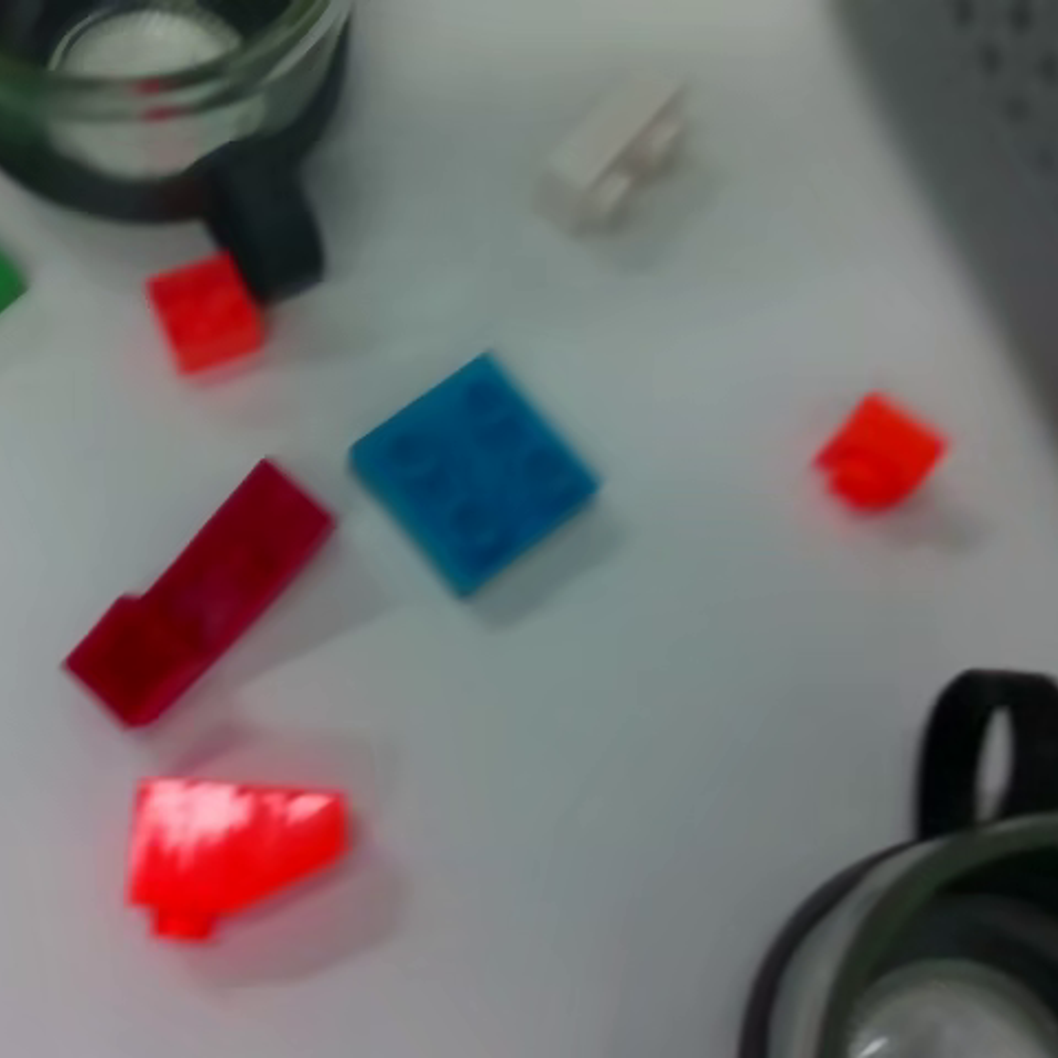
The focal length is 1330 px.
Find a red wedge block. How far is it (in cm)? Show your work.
Location: (234, 847)
Edges: (131, 854), (320, 870)
Size in the image = sqrt((320 - 131)^2 + (870 - 854)^2) = 190 px
Actual size ≈ 2.9 cm
Depth = focal length * actual size / size in the image = 1330 * 2.9 / 190 = 20.3 cm
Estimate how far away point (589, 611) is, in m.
0.232
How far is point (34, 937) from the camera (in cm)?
21.0
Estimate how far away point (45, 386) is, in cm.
24.2
